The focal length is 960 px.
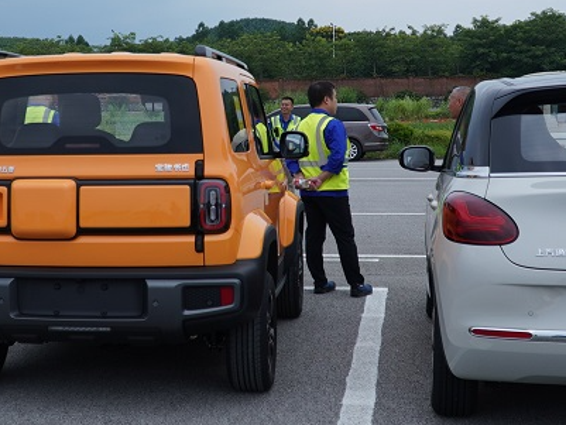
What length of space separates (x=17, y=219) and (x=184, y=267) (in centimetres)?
88

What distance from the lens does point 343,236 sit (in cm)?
802

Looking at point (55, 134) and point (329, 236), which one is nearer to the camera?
point (55, 134)

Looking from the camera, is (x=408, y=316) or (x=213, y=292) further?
(x=408, y=316)

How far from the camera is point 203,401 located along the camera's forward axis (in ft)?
17.3

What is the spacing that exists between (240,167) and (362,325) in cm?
242

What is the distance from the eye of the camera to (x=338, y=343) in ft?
21.8

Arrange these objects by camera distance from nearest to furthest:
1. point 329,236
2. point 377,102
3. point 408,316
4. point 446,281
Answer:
point 446,281, point 408,316, point 329,236, point 377,102

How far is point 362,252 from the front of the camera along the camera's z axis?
36.0 ft

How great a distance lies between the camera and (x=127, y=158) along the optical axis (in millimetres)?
4828

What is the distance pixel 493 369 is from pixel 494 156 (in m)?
1.00

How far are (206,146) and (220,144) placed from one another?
0.09 m

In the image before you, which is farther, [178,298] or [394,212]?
[394,212]

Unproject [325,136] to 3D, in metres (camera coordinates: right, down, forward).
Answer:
(0.34, -0.62, 7.78)

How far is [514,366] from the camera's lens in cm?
441

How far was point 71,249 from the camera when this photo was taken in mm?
4786

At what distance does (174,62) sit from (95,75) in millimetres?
419

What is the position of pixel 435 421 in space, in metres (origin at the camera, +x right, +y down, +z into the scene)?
(0.75, 1.04, 4.96)

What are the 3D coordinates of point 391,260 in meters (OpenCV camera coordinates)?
(1.13, 0.50, 10.24)

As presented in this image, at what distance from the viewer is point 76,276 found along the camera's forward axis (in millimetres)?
4806

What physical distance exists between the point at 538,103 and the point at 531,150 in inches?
11.2

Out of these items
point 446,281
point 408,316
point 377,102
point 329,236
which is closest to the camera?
point 446,281

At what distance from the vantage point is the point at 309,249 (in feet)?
28.2
